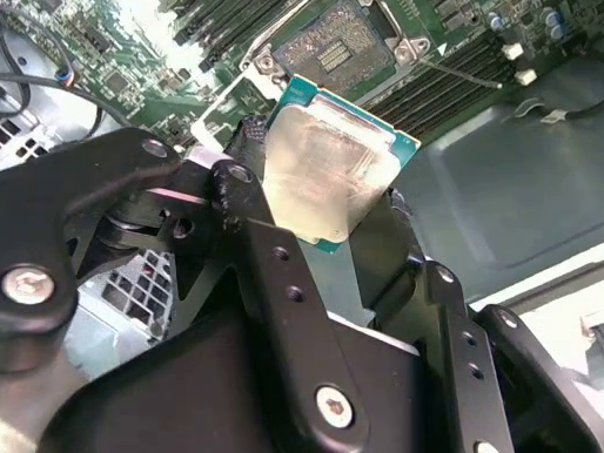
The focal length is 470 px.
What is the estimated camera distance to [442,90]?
0.30 m

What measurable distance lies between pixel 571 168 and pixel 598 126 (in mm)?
30

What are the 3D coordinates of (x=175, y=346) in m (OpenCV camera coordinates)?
(-0.018, 0.017, 0.068)

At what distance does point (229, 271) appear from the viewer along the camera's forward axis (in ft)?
0.29

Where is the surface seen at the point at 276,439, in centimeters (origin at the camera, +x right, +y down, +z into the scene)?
(-0.3, 2.8, 6.2)

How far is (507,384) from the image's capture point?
10.5 centimetres

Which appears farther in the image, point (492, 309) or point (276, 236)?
point (492, 309)

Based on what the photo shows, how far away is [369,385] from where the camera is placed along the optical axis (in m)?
0.08

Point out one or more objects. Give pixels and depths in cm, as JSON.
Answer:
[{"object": "cpu", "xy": [326, 174], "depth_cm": 14.4}]

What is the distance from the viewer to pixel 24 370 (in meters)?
0.06

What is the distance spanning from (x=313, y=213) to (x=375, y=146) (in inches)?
1.18

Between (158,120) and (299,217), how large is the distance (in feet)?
0.65

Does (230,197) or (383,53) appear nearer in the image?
(230,197)

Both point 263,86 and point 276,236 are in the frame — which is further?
point 263,86

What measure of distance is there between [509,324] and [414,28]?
21.7cm

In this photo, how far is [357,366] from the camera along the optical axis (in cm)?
8.1

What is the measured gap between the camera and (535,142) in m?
0.27

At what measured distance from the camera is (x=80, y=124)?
0.33m
